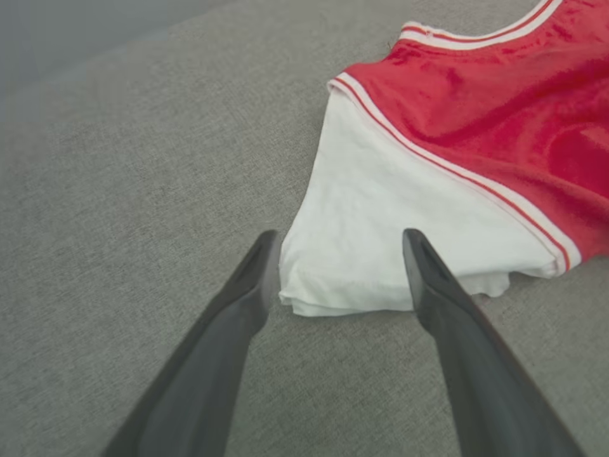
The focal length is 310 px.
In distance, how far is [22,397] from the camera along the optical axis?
0.14 metres

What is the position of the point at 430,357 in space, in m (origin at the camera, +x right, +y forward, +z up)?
(0.060, 0.145, -0.061)

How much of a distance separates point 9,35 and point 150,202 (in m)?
0.37

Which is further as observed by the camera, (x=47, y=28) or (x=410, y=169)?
(x=47, y=28)

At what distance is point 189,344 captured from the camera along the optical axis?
0.07m

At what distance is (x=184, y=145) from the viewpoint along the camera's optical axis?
189 millimetres

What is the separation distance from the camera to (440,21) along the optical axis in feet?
0.76

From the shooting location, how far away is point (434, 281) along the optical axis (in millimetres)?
80

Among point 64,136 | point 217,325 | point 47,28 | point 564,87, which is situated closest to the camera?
point 217,325

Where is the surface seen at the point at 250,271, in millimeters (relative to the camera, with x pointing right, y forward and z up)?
(-15, 86, -12)

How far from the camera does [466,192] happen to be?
0.481 feet

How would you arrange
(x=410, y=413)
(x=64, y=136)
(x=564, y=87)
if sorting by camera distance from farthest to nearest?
1. (x=64, y=136)
2. (x=564, y=87)
3. (x=410, y=413)

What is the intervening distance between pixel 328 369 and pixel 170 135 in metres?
0.16

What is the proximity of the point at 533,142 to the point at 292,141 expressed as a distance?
0.459 ft

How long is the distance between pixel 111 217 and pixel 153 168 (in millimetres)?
35

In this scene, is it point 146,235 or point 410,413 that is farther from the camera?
point 146,235

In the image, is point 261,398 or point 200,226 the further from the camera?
point 200,226

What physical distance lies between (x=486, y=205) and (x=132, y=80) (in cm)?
23.7

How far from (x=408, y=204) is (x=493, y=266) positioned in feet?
0.16

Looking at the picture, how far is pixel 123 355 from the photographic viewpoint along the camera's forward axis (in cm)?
14.7

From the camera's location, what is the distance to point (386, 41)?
0.726 feet

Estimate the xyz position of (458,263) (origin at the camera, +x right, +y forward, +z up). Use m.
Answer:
(0.068, 0.133, -0.016)

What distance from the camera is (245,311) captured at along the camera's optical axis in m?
0.08
